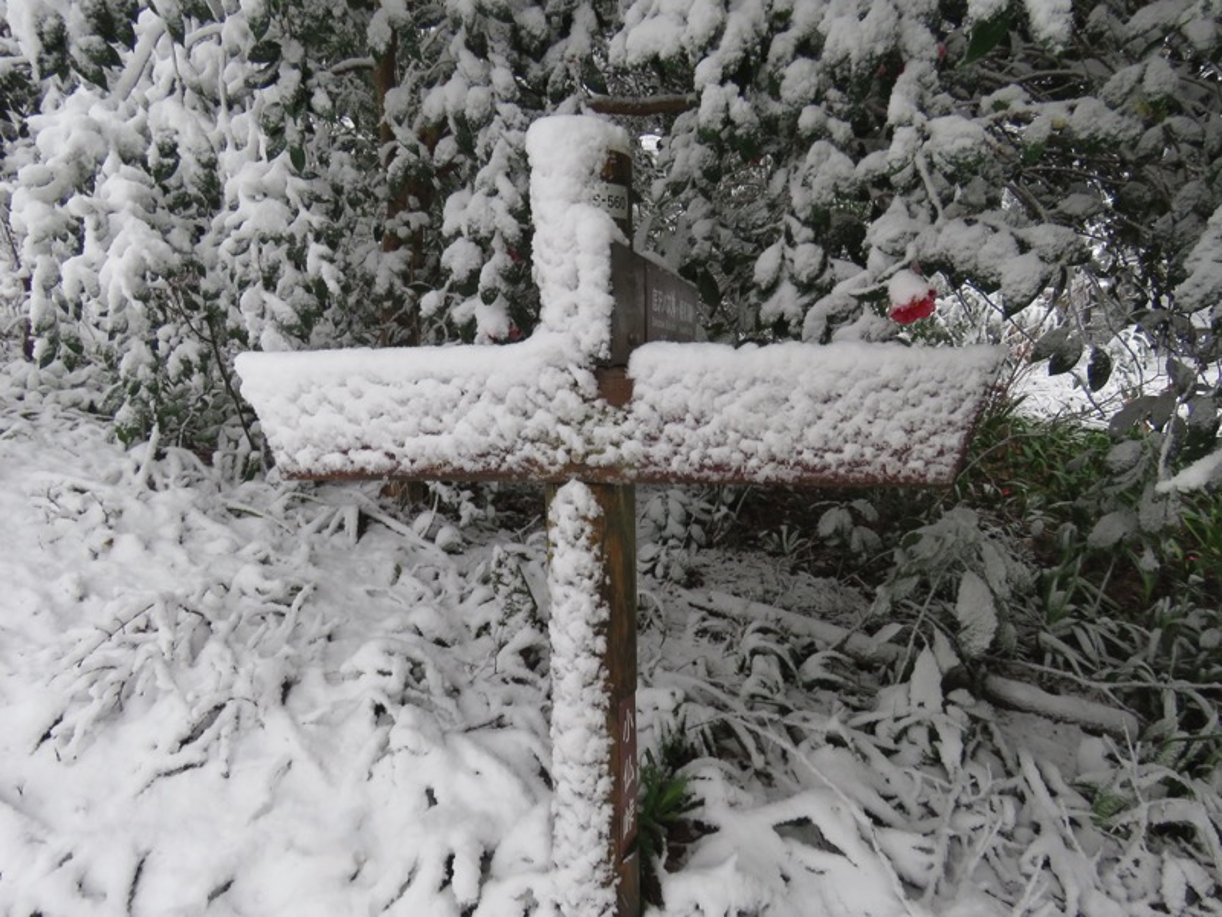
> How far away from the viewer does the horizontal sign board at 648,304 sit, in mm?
982 millimetres
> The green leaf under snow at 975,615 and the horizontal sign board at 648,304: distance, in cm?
95.8 centimetres
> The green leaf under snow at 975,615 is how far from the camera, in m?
1.512 metres
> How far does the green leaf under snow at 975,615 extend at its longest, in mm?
161 millimetres
